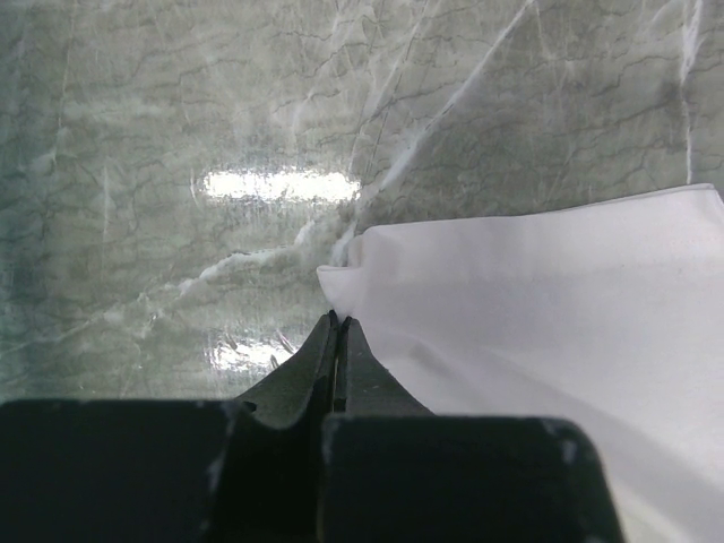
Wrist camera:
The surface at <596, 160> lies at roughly 6.4 in from the camera.
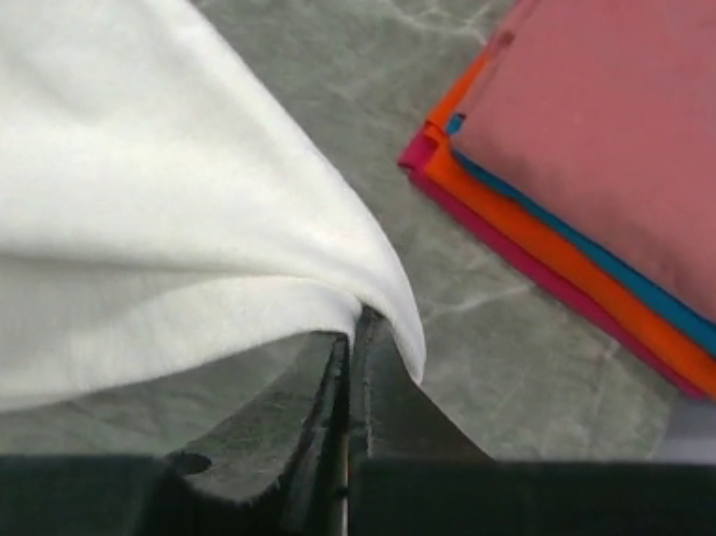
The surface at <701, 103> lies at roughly 15.5 in from the camera.
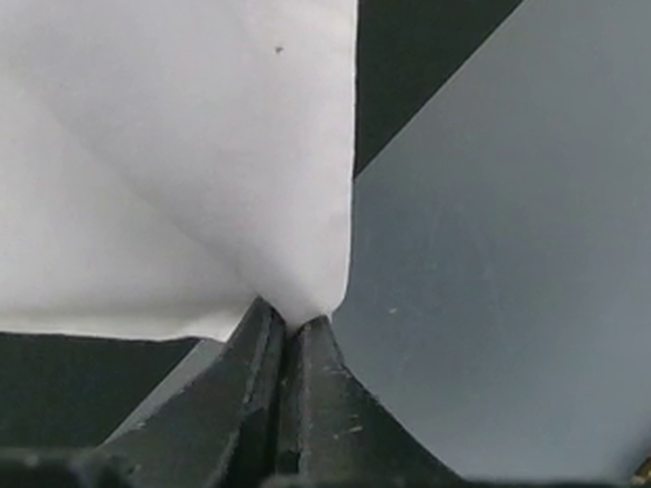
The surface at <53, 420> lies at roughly 9.6 in from the camera.
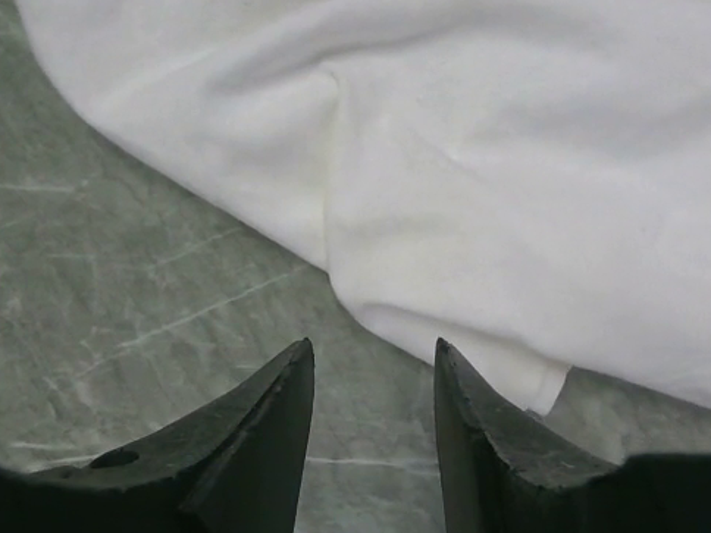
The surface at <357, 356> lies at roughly 8.7 in from the camera.
